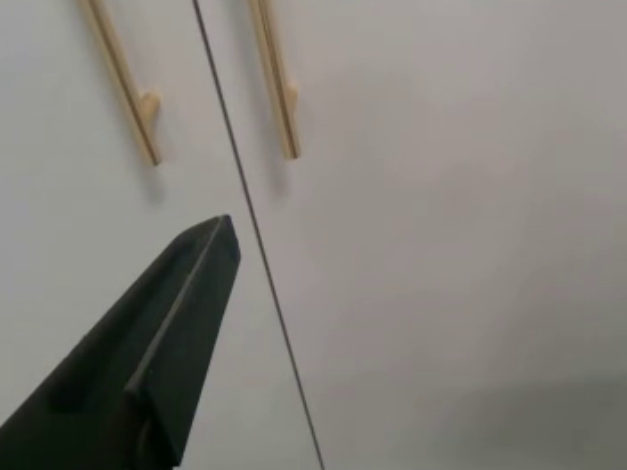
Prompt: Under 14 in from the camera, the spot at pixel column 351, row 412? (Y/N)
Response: N.

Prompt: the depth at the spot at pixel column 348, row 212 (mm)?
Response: 385 mm.

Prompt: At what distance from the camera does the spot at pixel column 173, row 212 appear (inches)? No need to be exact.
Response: 16 in.

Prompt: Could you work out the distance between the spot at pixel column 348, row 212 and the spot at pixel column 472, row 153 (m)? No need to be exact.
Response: 0.09 m.

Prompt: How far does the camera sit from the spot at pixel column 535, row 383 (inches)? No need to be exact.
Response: 20 in.

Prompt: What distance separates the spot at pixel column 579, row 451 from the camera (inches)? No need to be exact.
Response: 23 in.

